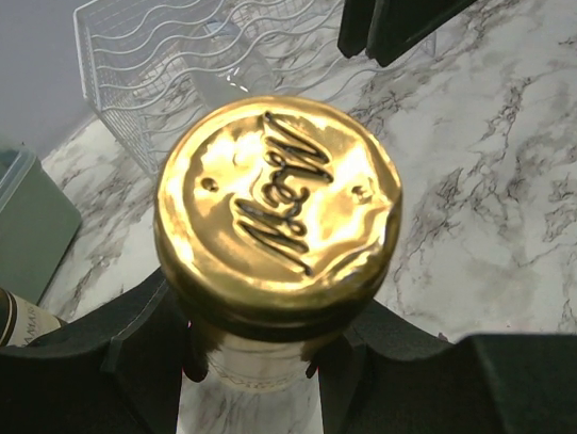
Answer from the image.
**Question:** Camera distance of point <330, 397>? Round it.
**Answer:** Around 11 cm.

**Question:** How far is point <334, 351> to point <452, 112>? Round it.
**Answer:** Best guess: 42 cm.

**Question:** What is the Euclidean distance between point <515, 293> and point <152, 96>? Round it.
**Answer:** 53 cm

**Question:** Point <334, 351> is how far from the camera? Round it.
**Answer:** I'd estimate 10 cm.

**Question:** When you look at this picture and think about how far things are from the camera, which would you say is nearer, point <152, 96> or point <515, 293>?
**Answer:** Pretty sure it's point <515, 293>.

**Question:** please estimate depth for point <269, 165>
Round it.
**Answer:** Its depth is about 8 cm.

**Question:** If you measured straight from point <87, 188> to point <330, 397> with a ruler, what would you get? Round it.
**Answer:** Around 52 cm, point to point.

